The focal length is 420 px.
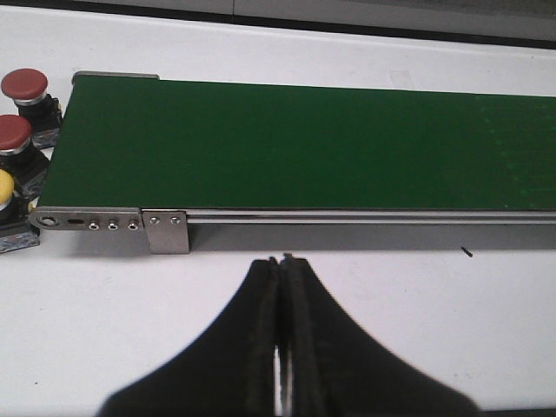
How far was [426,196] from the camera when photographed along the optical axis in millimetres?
369

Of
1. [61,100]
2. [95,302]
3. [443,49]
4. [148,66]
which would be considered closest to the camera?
[95,302]

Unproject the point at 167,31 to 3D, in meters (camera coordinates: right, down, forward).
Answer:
(-0.148, -0.209, 0.568)

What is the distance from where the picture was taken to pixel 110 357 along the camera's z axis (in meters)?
0.329

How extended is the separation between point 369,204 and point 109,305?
23.0cm

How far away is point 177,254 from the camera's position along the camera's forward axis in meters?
0.384

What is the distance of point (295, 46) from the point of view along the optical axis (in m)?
0.584

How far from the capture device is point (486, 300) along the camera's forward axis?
395 millimetres

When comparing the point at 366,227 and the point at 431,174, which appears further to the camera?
the point at 366,227

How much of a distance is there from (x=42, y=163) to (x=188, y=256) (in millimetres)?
156

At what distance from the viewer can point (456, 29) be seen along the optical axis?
62.6 cm

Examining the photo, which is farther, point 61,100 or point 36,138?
point 61,100

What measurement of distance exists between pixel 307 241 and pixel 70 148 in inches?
8.78

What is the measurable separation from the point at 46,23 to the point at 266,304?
59.0 cm

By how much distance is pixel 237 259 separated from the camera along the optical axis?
0.389 metres

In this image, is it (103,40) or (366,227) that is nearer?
(366,227)

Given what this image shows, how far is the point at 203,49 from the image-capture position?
55.6 centimetres

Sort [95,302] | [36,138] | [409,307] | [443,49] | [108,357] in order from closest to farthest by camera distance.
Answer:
[108,357], [95,302], [409,307], [36,138], [443,49]

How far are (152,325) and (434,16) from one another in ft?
1.781

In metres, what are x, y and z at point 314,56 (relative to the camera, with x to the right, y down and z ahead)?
(0.049, -0.178, 0.575)

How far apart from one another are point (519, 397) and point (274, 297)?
0.345 m

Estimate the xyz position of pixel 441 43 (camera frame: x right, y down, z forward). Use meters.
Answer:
(0.239, -0.213, 0.629)

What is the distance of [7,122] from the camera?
35.5cm
